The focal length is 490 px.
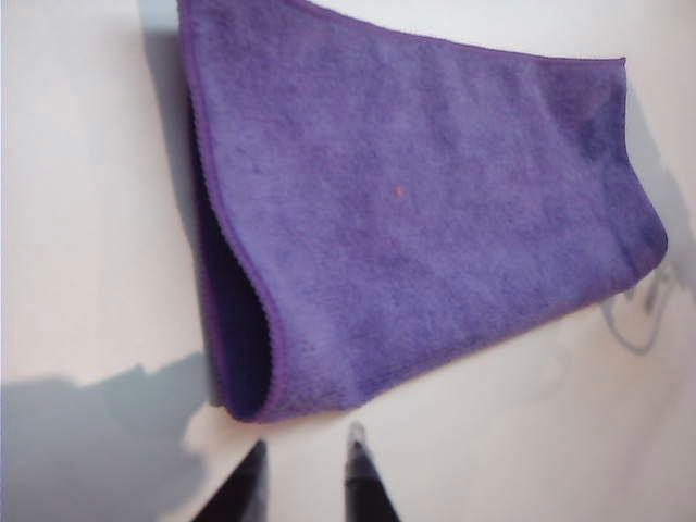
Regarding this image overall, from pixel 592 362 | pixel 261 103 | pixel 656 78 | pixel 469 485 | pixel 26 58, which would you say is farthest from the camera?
pixel 656 78

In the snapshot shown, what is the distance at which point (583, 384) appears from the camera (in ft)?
0.983

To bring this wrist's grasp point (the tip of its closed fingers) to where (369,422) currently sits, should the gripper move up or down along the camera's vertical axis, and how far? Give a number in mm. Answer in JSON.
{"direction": "down", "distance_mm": 25}

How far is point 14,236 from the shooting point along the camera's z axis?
0.130 m

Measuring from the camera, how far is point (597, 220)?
1.020 ft

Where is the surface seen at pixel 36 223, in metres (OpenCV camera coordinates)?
(-0.086, -0.010, 0.133)

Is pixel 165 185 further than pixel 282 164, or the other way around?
pixel 282 164

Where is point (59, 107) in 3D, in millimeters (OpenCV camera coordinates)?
(-84, -44, 140)

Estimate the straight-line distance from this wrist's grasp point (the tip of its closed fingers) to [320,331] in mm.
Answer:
72

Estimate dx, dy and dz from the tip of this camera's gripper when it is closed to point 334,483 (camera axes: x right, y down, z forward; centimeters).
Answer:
(0.1, 4.3, 8.7)

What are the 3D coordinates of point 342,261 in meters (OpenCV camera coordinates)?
(-0.006, 0.000, 0.185)

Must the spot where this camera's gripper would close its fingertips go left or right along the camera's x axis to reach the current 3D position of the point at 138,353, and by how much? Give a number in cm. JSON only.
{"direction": "left", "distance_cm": 5.5}

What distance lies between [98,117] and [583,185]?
0.273m

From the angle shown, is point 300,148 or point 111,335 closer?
point 111,335

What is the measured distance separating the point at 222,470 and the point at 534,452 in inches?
6.74

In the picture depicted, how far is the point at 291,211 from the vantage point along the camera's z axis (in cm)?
17.6

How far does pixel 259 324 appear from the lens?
16.7cm

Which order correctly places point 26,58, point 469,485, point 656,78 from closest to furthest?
point 26,58 → point 469,485 → point 656,78

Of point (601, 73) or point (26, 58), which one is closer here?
point (26, 58)

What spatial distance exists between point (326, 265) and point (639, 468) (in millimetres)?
289

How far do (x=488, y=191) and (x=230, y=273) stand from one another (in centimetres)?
15.0

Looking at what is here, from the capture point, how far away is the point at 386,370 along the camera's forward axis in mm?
186

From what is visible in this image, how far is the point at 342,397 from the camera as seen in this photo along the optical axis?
0.168 metres

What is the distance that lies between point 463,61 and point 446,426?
0.182 meters

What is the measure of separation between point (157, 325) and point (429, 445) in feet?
0.408

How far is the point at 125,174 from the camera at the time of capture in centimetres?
14.9

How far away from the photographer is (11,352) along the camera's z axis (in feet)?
0.414
